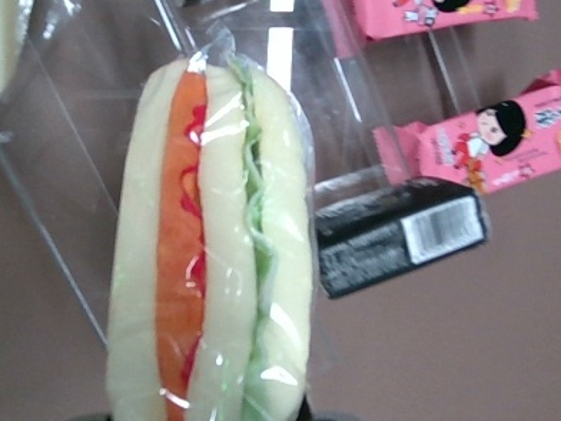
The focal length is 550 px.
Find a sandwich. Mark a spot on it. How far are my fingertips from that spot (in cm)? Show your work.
Where the fingertips would meet: at (223, 383), depth ≈ 15.5 cm
Sandwich: at (212, 282), depth ≈ 13.2 cm
Forward = object depth - fingertip depth = 13.2 - 15.5 = -2.3 cm
Right of the fingertips ≈ -0.1 cm
Down from the fingertips ≈ -3.2 cm
Total distance = √(forward² + right² + down²) = √((-2.3)² + (-0.1)² + (-3.2)²) = 3.9 cm
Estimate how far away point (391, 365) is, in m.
0.39
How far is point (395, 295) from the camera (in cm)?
38.4
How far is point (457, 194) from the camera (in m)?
0.23
